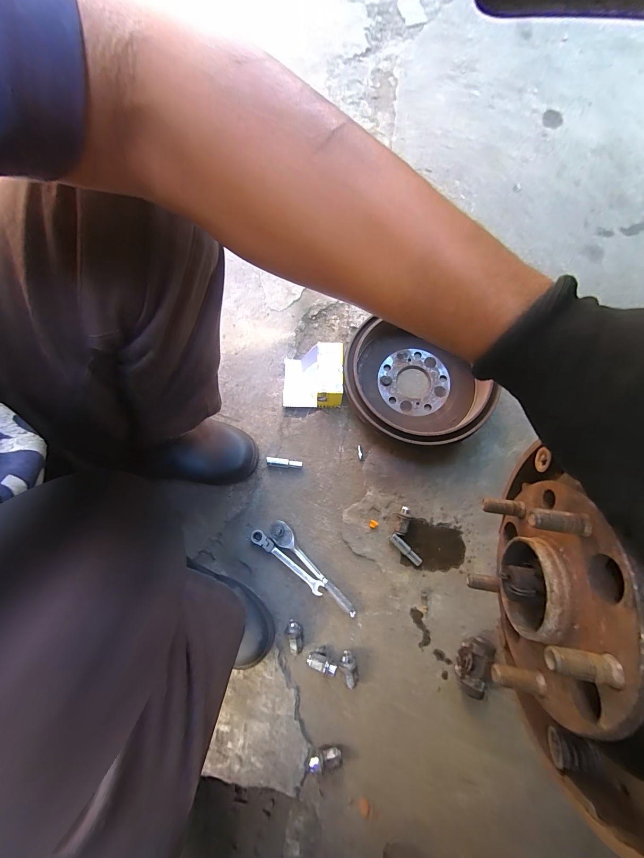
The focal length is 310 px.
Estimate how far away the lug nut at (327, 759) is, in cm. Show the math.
Endpoints: (308, 760), (343, 760)
Physical size ≈ 5.1 cm
Size in pixels = 343 - 308 = 35 px
Depth = focal length * physical size / size in pixels = 310 * 5.1 / 35 = 45.2 cm
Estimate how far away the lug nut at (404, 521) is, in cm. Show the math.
Endpoints: (407, 506), (399, 535)
Physical size ≈ 5.1 cm
Size in pixels = sqrt((407 - 399)^2 + (535 - 506)^2) = 30 px
Depth = focal length * physical size / size in pixels = 310 * 5.1 / 30 = 52.7 cm
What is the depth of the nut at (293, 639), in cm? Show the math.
Endpoints: (294, 619), (293, 654)
Physical size ≈ 5.5 cm
Size in pixels = sqrt((294 - 293)^2 + (654 - 619)^2) = 35 px
Depth = focal length * physical size / size in pixels = 310 * 5.5 / 35 = 48.7 cm
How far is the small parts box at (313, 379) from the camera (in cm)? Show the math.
Endpoints: (318, 342), (318, 408)
Physical size ≈ 12.3 cm
Size in pixels = 408 - 342 = 66 px
Depth = focal length * physical size / size in pixels = 310 * 12.3 / 66 = 57.8 cm
